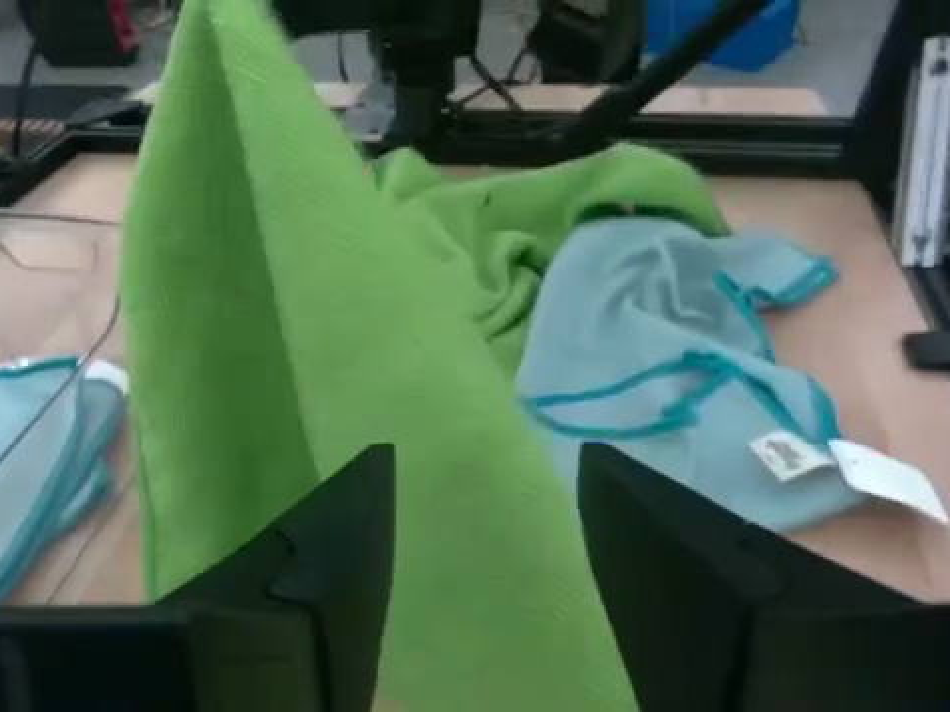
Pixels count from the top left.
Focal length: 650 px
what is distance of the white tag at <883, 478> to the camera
~29.0 cm.
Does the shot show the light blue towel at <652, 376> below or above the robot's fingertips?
Above.
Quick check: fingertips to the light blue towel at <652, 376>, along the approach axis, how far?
~23.8 cm.
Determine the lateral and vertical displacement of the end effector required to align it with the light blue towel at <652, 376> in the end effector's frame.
11.3 cm to the right, 7.4 cm down.
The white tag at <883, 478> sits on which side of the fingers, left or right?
Right.
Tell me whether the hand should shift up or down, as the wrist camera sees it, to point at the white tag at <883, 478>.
Down.
